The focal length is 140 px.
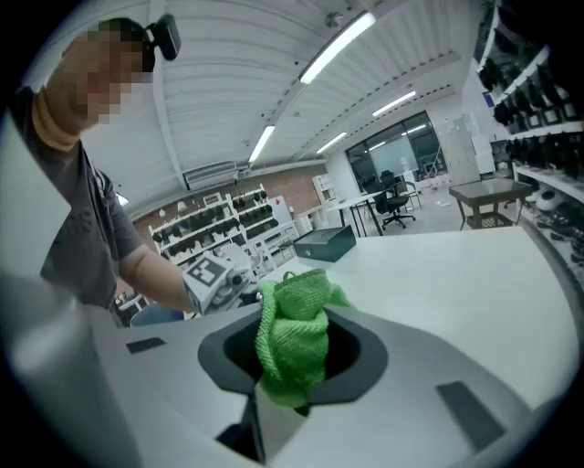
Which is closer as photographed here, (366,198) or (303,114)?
(366,198)

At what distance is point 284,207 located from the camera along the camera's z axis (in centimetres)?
413.5

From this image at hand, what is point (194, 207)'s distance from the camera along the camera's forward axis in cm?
294.0

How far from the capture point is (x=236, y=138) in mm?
2520

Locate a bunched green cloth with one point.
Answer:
(293, 338)

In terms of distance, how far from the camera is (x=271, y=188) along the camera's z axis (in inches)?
175.60

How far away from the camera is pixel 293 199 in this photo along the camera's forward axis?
16.080ft

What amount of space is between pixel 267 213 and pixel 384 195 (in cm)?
288.8

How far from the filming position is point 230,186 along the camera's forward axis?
12.237 ft

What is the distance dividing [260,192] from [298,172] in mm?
2194

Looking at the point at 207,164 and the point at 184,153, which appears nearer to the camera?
the point at 184,153

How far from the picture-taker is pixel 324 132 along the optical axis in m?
3.58

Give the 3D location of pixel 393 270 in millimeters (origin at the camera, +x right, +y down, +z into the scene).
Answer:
(228, 84, 278)

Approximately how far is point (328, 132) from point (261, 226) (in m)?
3.40

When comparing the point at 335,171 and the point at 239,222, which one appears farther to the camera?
the point at 335,171

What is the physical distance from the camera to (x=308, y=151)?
4472 mm

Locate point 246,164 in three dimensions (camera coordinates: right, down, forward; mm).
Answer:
(-1483, -2113, 3756)

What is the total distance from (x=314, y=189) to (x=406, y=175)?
11.196ft
